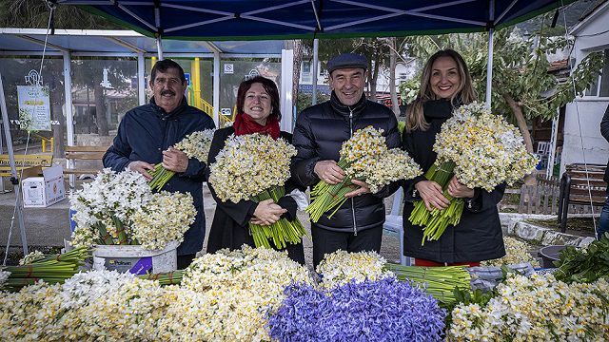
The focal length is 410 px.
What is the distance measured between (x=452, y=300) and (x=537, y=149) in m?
15.9

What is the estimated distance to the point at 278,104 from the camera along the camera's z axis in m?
2.92

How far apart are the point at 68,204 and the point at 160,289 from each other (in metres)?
8.26

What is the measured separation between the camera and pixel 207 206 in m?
8.84

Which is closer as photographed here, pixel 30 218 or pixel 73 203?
pixel 73 203

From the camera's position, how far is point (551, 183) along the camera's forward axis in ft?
25.9

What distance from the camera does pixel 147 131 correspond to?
3191 mm

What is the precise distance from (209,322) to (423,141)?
71.2 inches

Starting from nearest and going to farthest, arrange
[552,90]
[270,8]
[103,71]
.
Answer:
[270,8] → [103,71] → [552,90]

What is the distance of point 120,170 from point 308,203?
1.48m

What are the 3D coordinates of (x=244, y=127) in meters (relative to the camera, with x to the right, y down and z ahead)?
(-0.41, -0.30, 2.79)

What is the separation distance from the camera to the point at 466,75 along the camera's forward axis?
2.73 m

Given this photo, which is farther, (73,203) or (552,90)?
(552,90)

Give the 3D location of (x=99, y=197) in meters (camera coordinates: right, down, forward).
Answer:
(-1.10, 0.14, 2.19)

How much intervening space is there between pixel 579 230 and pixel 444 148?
19.6 feet

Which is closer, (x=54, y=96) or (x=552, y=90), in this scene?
(x=54, y=96)

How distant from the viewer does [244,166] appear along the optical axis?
2.30 meters

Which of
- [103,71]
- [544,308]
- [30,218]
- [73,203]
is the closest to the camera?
[544,308]

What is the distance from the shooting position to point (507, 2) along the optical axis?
3.58 metres

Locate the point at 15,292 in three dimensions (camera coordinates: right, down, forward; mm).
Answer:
(-1335, 561, 1883)

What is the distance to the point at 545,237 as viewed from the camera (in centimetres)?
639

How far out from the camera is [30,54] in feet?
30.2

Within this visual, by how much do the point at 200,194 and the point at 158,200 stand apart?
1.04 meters
